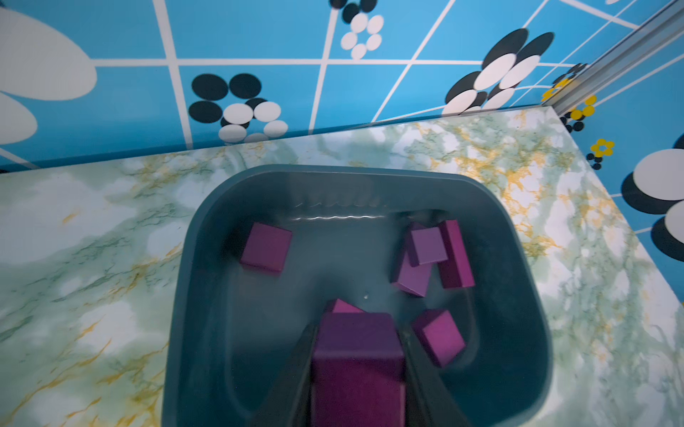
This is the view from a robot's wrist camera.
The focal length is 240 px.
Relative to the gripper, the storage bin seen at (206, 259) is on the left.
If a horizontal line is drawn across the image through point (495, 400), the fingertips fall above it.
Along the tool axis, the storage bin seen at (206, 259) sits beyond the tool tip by 51 millimetres.
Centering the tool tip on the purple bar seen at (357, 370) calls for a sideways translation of 1 millimetre to the right.
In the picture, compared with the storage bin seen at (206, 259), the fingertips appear lower.
